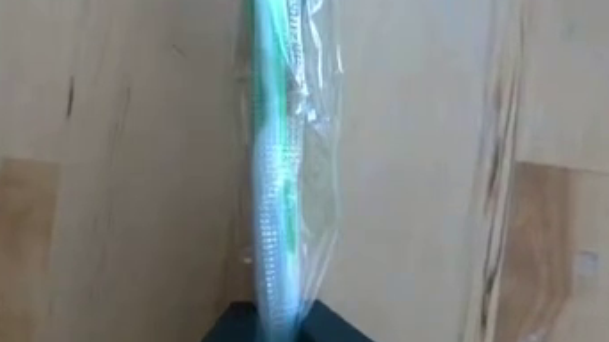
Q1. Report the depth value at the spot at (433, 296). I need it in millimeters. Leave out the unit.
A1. 99

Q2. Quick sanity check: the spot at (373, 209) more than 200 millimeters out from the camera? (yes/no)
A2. no

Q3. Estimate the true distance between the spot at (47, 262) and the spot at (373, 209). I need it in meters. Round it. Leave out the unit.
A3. 0.06

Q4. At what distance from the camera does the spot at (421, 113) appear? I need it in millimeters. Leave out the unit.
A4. 102

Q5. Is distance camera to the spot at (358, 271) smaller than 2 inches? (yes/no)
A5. no

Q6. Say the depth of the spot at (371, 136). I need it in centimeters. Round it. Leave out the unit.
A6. 10

